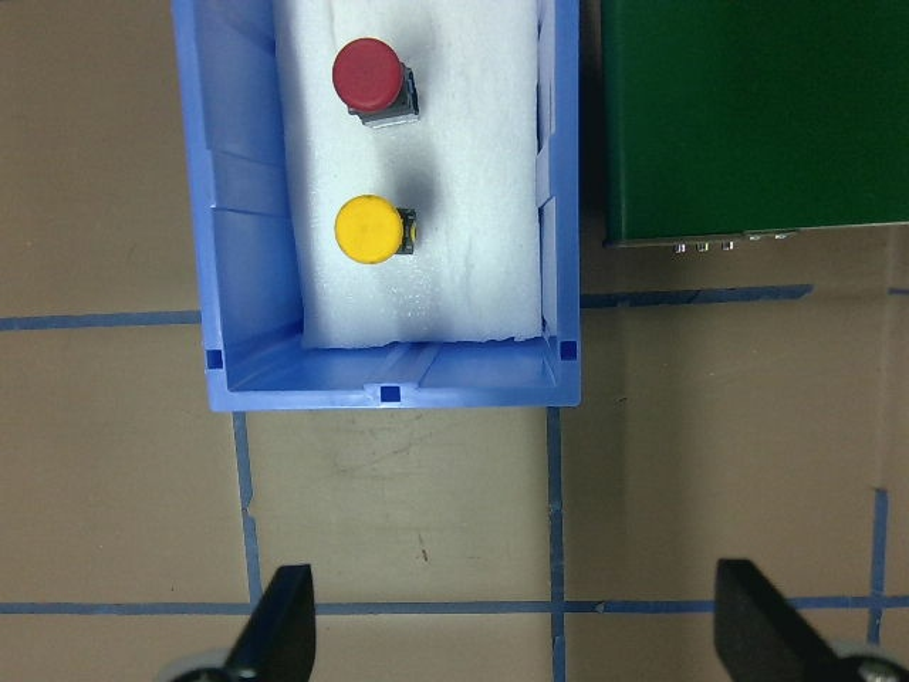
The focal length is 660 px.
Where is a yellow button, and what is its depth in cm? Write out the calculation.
Location: (367, 223)
Opposite edges: (369, 195), (369, 263)
Size in the image = 263 - 195 = 68 px
Real size ≈ 3.8 cm
Distance from the camera = focal length * real size / size in the image = 660 * 3.8 / 68 = 36.9 cm
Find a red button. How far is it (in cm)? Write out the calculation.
Location: (367, 74)
Opposite edges: (367, 39), (367, 112)
Size in the image = 112 - 39 = 73 px
Real size ≈ 3.8 cm
Distance from the camera = focal length * real size / size in the image = 660 * 3.8 / 73 = 34.4 cm
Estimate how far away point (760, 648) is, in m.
0.12
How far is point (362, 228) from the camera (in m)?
0.37
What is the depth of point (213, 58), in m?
0.35
